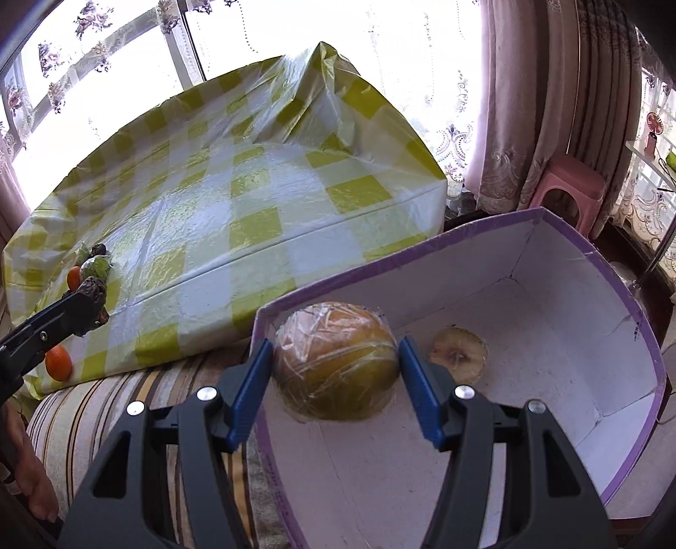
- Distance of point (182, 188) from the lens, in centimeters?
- Point (182, 188) sits about 36.9 centimeters away.
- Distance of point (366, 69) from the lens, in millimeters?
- It's 609 millimeters away.
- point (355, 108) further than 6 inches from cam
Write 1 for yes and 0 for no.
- 1
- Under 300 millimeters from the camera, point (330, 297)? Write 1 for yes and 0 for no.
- 1
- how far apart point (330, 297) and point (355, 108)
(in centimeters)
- They're about 23.4 centimeters apart.
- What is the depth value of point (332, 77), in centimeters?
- Roughly 26.7 centimeters from the viewpoint.
